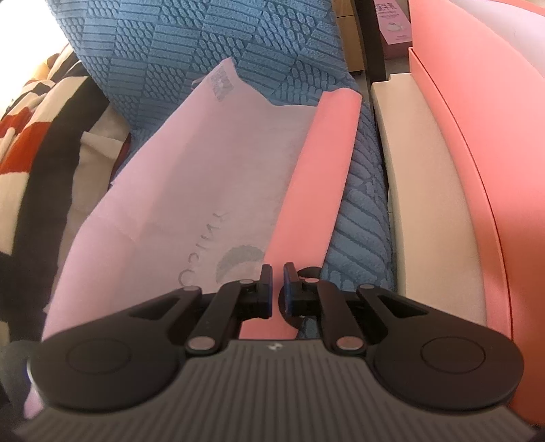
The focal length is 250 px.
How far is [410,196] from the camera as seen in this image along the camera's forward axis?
17.6 cm

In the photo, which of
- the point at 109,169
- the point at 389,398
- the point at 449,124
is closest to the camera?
the point at 389,398

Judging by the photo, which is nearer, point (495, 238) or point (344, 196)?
point (495, 238)

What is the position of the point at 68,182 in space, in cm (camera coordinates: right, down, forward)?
(-30.0, -5.1, 26.8)

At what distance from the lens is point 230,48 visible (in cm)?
22.9

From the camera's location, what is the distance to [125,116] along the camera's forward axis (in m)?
0.32

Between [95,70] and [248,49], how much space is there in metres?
0.24

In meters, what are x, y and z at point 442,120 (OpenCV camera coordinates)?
(0.144, -0.085, 0.178)

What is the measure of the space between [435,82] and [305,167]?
5.91 inches

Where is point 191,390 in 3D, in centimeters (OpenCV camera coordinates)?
(-1.8, 3.6, 4.1)

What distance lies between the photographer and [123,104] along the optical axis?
0.30m

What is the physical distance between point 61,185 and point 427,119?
1.485ft

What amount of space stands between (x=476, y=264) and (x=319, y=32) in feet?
0.83

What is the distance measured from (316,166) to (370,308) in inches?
4.46

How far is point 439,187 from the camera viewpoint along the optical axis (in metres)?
0.17

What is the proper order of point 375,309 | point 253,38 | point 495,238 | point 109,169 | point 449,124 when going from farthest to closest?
point 109,169, point 253,38, point 449,124, point 495,238, point 375,309

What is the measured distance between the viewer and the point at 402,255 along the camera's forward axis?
15.9cm

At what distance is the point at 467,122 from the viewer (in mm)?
134

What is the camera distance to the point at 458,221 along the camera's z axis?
0.15m

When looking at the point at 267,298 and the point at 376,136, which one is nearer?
the point at 267,298

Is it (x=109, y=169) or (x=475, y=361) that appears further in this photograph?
(x=109, y=169)

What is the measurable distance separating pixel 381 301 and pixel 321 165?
4.38 inches

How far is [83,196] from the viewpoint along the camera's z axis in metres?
0.29
